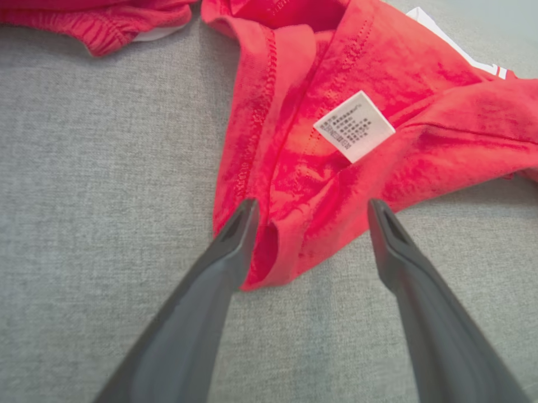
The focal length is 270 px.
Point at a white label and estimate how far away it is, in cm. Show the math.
Pixel: (356, 127)
Endpoints: (333, 144), (378, 109)
Apparent size = √((378 − 333)² + (144 − 109)²) = 57 px
True size ≈ 2.5 cm
Depth = focal length × true size ÷ apparent size = 270 × 2.5 ÷ 57 = 11.8 cm
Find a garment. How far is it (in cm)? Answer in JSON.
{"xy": [485, 126], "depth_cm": 14.5}
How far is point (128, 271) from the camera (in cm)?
10.9
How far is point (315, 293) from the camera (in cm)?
13.2
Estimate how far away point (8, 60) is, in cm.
12.3
